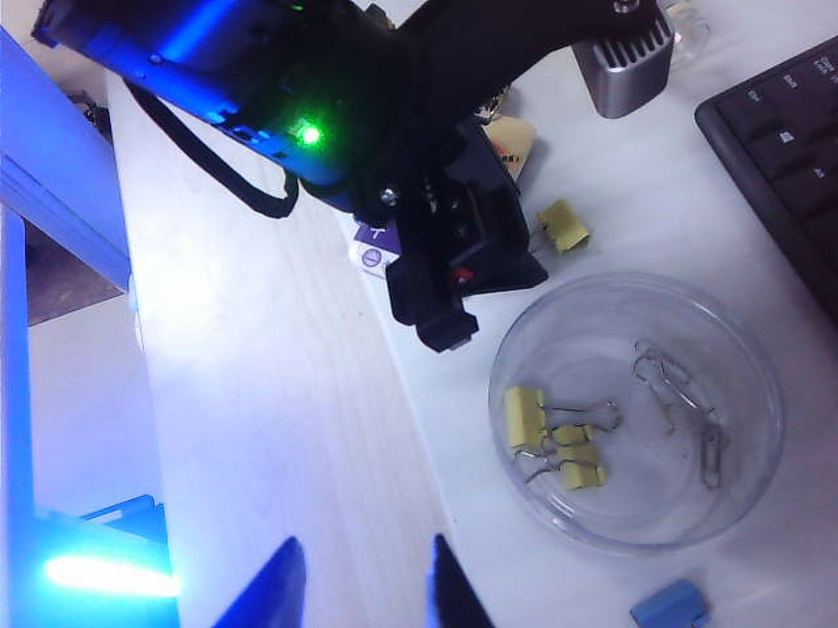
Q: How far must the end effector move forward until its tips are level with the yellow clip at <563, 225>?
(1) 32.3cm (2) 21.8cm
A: (2)
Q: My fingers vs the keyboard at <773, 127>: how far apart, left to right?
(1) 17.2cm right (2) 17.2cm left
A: (1)
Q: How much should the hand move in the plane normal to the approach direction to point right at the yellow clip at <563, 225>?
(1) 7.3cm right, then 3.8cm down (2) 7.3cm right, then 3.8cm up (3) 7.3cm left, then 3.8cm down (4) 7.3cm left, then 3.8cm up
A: (1)
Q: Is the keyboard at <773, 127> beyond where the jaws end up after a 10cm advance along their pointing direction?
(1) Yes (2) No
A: (1)
